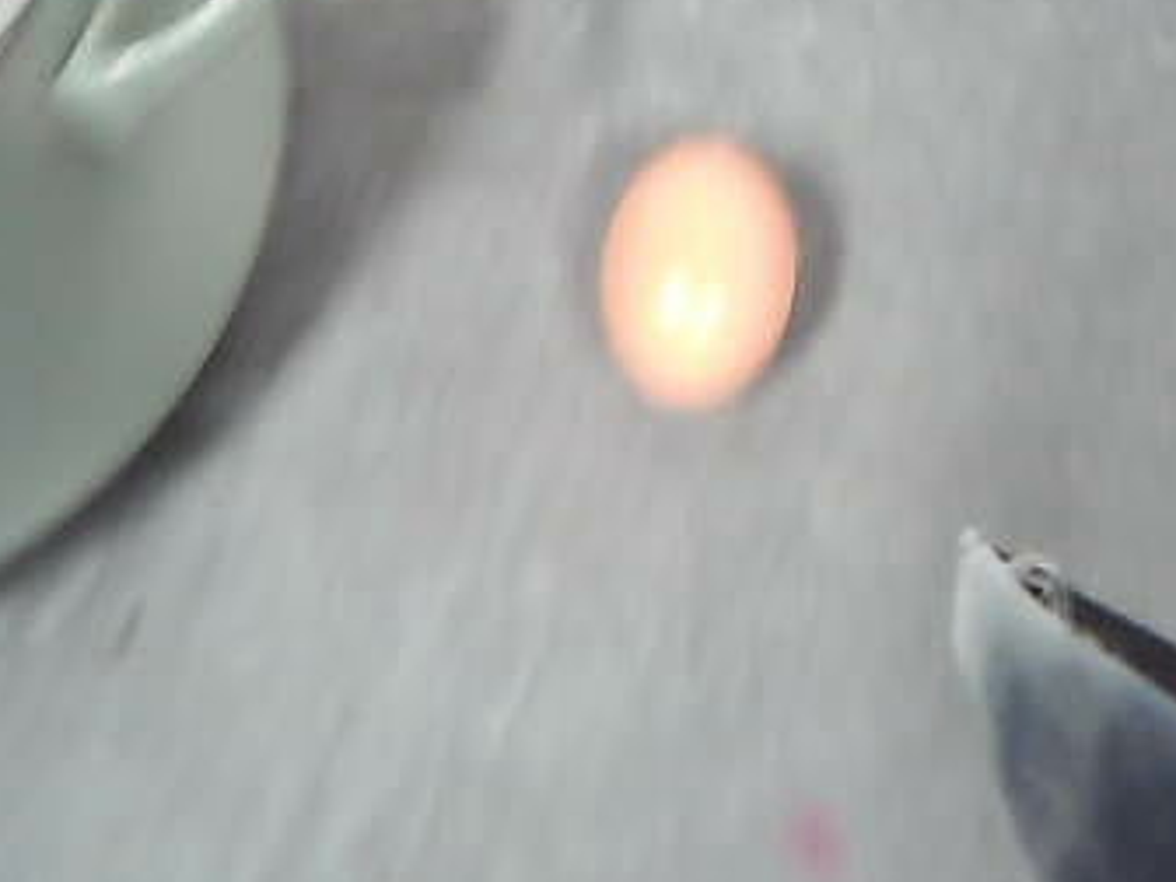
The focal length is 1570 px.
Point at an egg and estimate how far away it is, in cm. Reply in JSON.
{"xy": [701, 232], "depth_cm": 33.8}
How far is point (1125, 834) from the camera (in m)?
0.109
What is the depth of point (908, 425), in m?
0.347
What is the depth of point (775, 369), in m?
0.359
